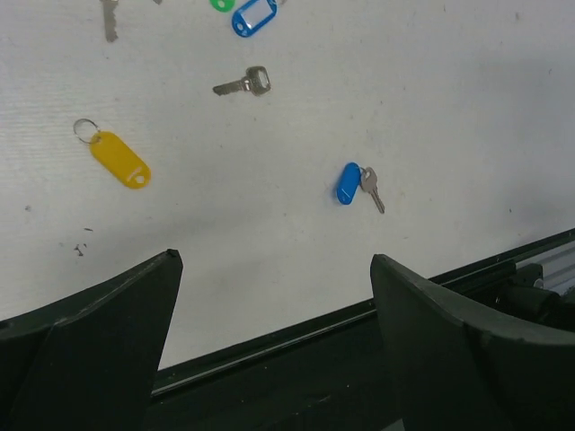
> Tell me how far the end effector's fingertips are from the yellow tag. Report lengths in inches. Answer in JSON.
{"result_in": 6.9}
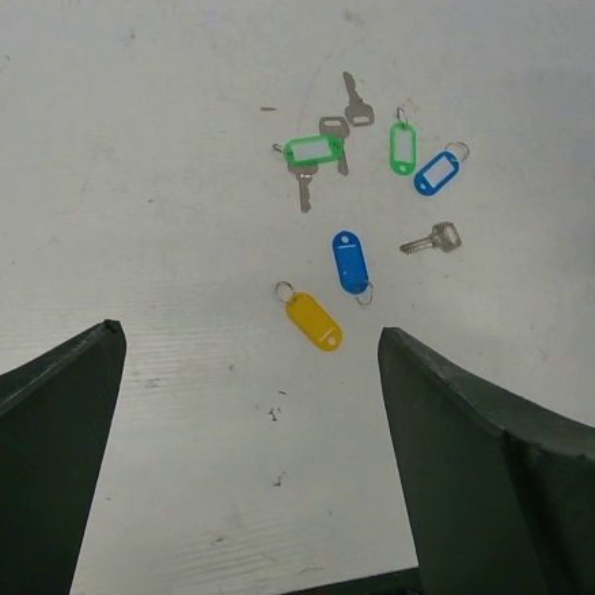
> Tell me how far the end effector's fingertips are from the yellow tag at <306, 313>. Report lengths in inches. Answer in JSON.
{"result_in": 9.2}
